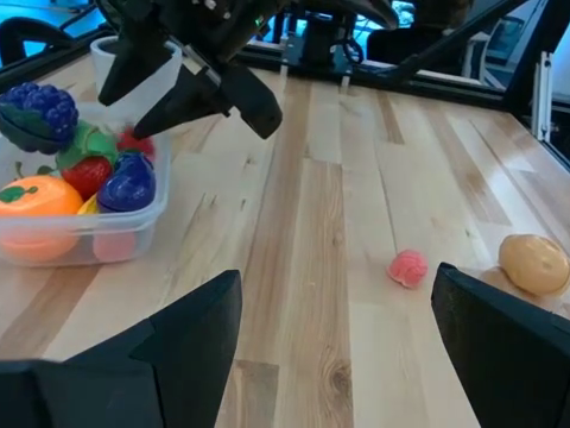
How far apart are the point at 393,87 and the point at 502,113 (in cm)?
20.6

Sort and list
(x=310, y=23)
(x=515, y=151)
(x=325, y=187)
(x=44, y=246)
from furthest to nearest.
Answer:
(x=310, y=23) → (x=515, y=151) → (x=325, y=187) → (x=44, y=246)

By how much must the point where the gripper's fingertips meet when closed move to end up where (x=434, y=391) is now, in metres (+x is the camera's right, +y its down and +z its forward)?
(0.076, 0.088, 0.120)

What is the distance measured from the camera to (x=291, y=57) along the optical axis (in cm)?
67.5

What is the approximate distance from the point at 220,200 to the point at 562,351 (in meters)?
0.315

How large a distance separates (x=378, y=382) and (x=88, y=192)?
0.233 meters

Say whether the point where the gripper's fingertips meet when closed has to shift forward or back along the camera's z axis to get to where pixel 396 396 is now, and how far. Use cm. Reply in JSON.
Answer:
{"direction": "forward", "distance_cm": 11.5}

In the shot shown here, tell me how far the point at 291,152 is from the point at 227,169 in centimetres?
8.6

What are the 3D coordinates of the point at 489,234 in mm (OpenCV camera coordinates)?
(201, 20, 368)

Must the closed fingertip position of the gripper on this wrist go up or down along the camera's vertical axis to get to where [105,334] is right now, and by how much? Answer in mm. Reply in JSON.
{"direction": "down", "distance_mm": 52}

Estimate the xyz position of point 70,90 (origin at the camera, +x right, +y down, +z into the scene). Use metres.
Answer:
(-0.269, -0.155, 0.493)

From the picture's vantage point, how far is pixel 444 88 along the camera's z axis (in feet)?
2.225

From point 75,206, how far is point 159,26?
160 mm

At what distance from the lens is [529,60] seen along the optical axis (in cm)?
63.5

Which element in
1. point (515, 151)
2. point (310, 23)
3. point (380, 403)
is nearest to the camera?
point (380, 403)

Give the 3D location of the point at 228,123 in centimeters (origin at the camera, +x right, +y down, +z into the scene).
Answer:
(-7.0, -11.3, 48.4)

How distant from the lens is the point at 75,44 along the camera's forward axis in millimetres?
589

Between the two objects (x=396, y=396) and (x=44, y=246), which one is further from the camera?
(x=44, y=246)

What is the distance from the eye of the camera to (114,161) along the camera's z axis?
29.2 cm

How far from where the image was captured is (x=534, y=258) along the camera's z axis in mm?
295

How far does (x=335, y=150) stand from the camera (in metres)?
0.465

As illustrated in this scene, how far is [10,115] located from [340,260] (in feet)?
0.839

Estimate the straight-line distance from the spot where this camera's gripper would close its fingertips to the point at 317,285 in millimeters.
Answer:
181

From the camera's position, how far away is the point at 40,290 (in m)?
0.250

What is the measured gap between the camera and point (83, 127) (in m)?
0.303

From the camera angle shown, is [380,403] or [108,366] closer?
[108,366]
